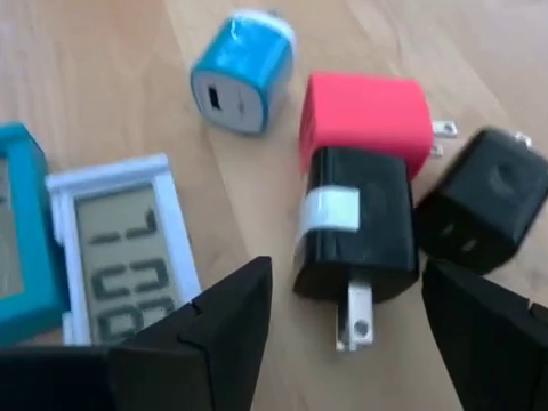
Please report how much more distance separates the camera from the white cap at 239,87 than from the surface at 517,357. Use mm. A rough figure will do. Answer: About 67 millimeters further away.
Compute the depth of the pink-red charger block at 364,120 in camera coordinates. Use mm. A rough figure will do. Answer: Roughly 114 millimeters.
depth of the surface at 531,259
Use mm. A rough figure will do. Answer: It's roughly 132 millimeters from the lens.
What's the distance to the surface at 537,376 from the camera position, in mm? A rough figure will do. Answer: Approximately 55 millimeters.
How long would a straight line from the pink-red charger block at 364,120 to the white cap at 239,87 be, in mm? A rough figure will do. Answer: I'd say 44 millimeters.
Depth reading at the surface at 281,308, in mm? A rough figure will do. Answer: It's 116 millimeters away.
